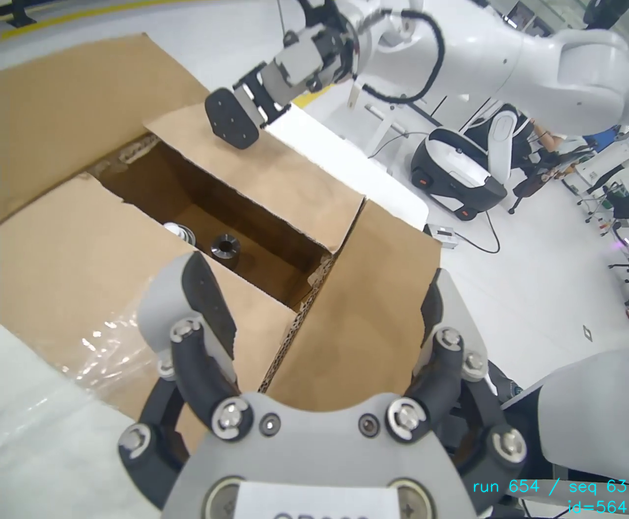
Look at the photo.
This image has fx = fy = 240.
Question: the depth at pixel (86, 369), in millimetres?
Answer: 137 millimetres

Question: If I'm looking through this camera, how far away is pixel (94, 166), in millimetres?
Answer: 199 millimetres

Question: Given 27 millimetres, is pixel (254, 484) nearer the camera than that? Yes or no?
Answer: No

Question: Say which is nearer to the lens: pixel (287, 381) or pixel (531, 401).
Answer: Pixel (287, 381)

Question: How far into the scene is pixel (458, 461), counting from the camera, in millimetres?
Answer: 65 millimetres

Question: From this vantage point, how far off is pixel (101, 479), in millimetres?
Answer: 213 millimetres

